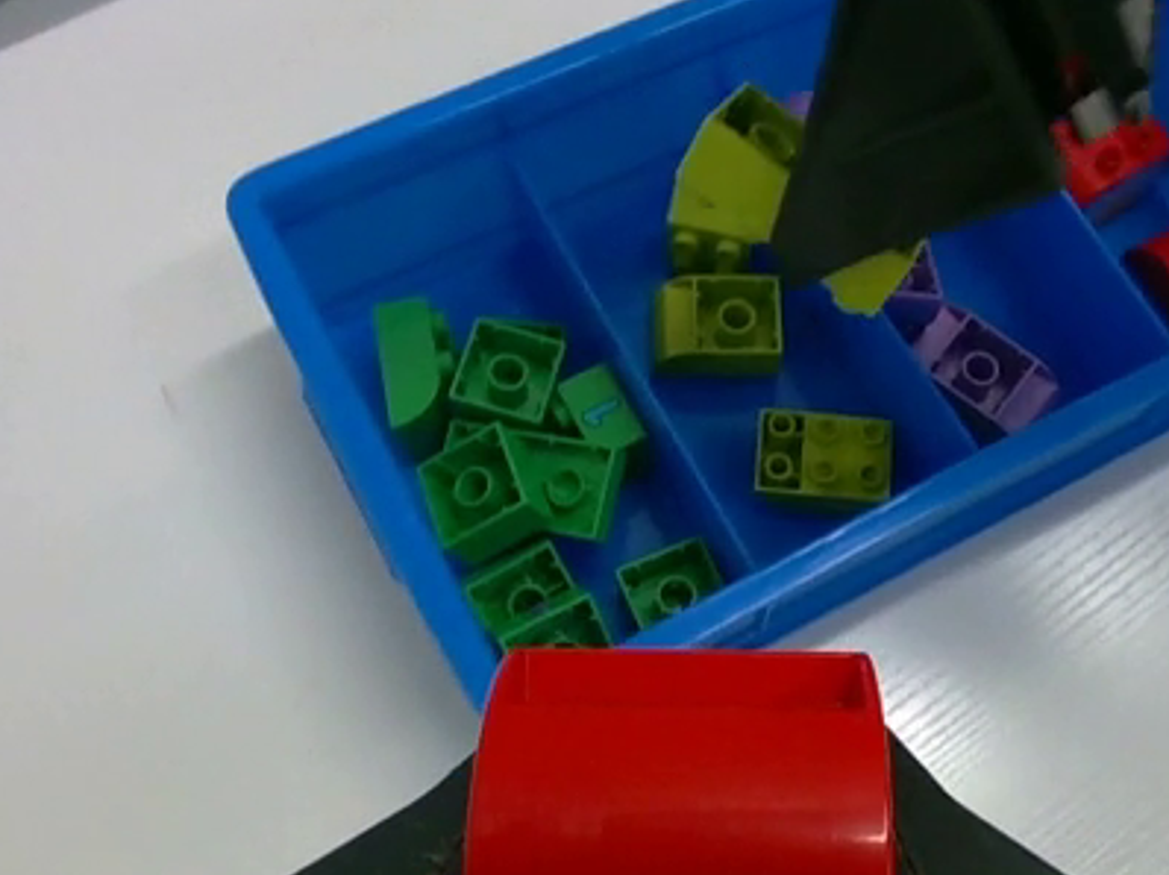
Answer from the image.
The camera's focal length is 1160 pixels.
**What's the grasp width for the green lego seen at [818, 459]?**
3.3 cm

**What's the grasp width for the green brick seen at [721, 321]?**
4.6 cm

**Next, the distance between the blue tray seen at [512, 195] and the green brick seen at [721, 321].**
8.7 cm

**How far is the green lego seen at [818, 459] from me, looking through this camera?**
40.0 cm

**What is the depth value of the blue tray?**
41.2 cm

